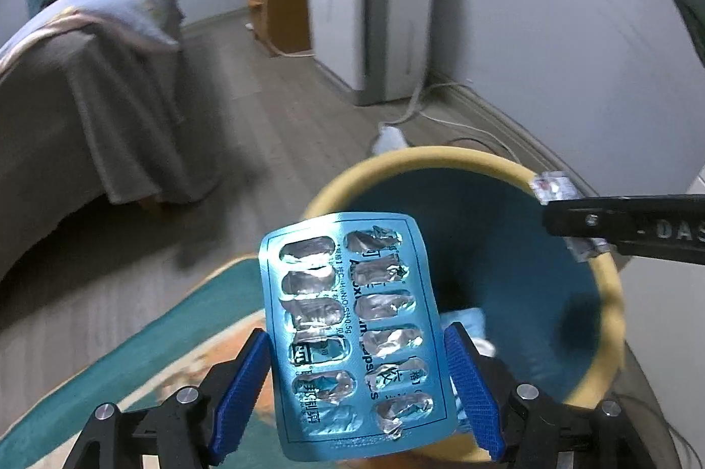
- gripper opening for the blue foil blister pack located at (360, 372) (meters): 0.06
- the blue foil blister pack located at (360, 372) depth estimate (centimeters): 11
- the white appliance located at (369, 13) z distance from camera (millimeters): 609
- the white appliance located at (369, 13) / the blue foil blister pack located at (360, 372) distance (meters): 0.81
